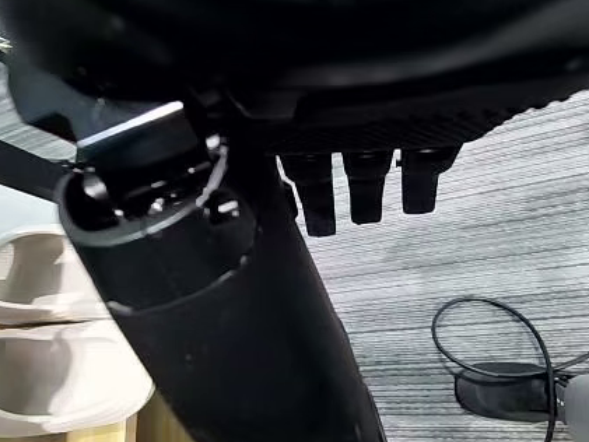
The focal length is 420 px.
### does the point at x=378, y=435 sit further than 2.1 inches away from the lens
yes

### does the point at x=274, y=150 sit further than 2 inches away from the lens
yes

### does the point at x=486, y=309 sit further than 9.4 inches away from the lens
yes

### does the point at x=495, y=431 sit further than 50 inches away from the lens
no

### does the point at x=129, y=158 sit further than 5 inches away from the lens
no

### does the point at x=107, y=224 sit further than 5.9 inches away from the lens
no

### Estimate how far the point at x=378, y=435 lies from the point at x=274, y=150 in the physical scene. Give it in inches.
3.2 inches

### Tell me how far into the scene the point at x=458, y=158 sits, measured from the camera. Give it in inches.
24.5 inches

